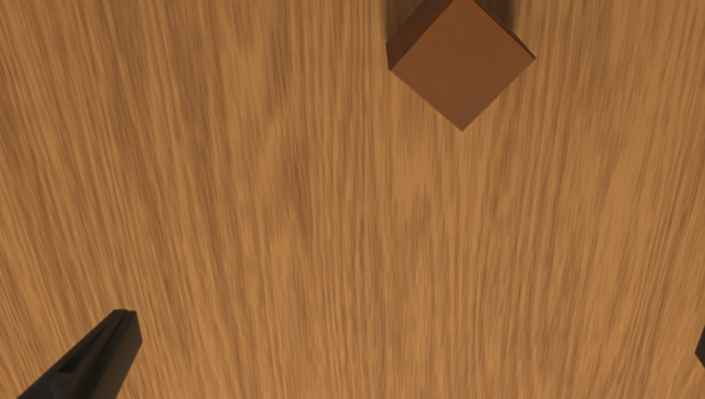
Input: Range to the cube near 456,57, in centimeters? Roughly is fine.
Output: 20 cm.
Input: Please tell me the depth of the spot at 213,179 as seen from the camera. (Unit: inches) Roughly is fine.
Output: 10 in.
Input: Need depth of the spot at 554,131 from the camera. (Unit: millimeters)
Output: 245 mm.
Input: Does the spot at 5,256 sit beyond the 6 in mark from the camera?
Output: Yep.
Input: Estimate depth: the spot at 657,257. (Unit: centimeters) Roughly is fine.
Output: 27 cm.
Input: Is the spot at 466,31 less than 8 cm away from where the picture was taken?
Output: Nope.
